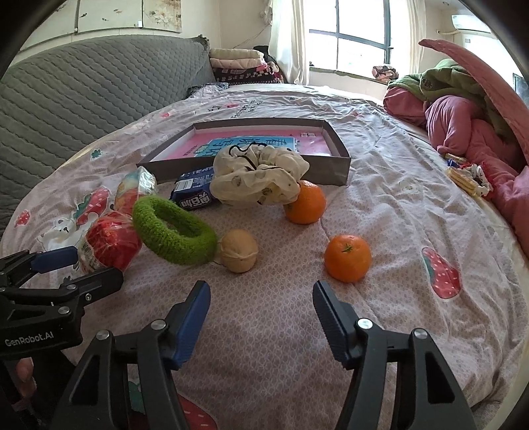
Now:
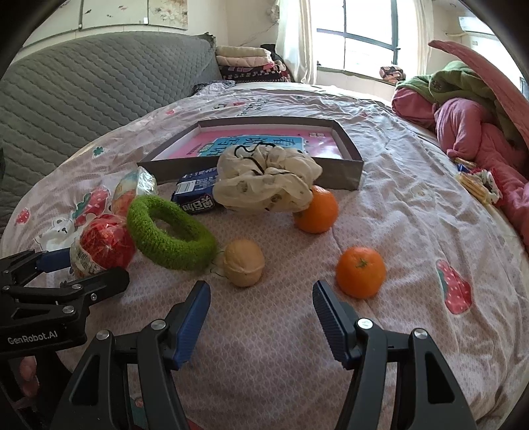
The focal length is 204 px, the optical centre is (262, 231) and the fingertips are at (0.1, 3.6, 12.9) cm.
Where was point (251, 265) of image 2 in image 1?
[246, 252]
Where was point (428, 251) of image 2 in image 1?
[413, 239]
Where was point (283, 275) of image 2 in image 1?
[276, 261]
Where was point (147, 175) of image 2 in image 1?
[148, 174]
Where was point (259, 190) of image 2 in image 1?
[251, 184]
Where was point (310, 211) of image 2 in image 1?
[299, 203]
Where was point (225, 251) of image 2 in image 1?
[222, 241]
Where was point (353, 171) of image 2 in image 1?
[341, 167]
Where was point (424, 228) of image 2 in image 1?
[410, 218]
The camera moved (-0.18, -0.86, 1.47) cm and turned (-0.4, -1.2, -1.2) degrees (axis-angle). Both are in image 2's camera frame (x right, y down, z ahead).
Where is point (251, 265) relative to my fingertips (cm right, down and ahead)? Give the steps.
In image 1: (246, 252)
Lens distortion: small
With the camera's turn undone = (246, 252) rotated by (0.4, 1.2, 1.2) degrees = (250, 250)
Shift in y = 250 - 265 = -15 px
Pixels from centre = 250 - 231 = 19 px
Depth = (focal length * move down - pixels from centre * move ahead) / shift = (204 * (-0.86) - 19 * 1.47) / (-15) = (-175.44 - 27.93) / (-15) = -203.37 / (-15) = 13.6 cm
Right of the camera = (x - centre x) * depth / focal length = (251 - 262) * 13.6 / 204 = -0.7 cm
Down from the camera = (y - centre y) * depth / focal length = (265 - 231) * 13.6 / 204 = 2.3 cm
Offset = (right, down, depth) - fingertips = (-0.7, 2.3, 13.6) - (0.1, 3.6, 12.9) = (-0.8, -1.3, 0.7) cm
Would closing now pinch that exact spot? maybe
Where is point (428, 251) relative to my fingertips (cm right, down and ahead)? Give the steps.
In image 1: (413, 239)
Lens distortion: too large to triangulate
Depth by eye ~ 13.9 cm
Right of the camera ~ 15.1 cm
Down from the camera ~ 1.8 cm
Offset = (right, down, depth) - fingertips = (15.1, 1.8, 13.9) - (0.1, 3.6, 12.9) = (15.0, -1.8, 1.0) cm
Would closing now pinch that exact spot? no
